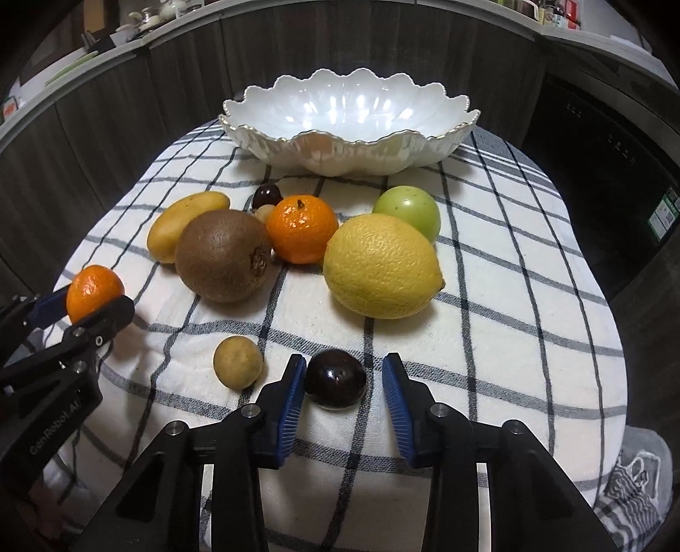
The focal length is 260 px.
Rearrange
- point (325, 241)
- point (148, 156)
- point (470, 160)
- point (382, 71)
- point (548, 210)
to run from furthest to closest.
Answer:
1. point (148, 156)
2. point (382, 71)
3. point (470, 160)
4. point (548, 210)
5. point (325, 241)

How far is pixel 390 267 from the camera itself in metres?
0.12

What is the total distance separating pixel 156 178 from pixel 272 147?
206 millimetres

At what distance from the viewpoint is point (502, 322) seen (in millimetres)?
150

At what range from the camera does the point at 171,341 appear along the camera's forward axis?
13.8 centimetres

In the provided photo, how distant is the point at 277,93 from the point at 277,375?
363 mm

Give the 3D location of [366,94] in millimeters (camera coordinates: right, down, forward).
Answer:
(33, -298, 308)

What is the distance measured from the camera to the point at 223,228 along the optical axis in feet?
0.42

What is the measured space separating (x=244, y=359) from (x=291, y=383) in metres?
0.03

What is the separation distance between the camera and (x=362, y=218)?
0.423 ft

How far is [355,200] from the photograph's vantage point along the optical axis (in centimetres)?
21.5

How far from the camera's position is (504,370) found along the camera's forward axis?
0.434 ft

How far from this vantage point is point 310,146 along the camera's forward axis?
0.16 m

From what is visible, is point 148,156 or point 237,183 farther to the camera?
point 148,156

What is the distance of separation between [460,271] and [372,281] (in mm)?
90

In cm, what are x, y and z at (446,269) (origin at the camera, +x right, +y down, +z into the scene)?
(7.2, -1.7, 17.4)

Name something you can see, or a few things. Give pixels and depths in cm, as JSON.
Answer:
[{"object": "dark plum", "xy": [335, 384], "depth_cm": 11.1}, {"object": "small tan fruit", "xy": [238, 361], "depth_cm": 11.3}, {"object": "white scalloped bowl", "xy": [271, 145], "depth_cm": 17.5}]

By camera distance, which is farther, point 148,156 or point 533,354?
point 148,156
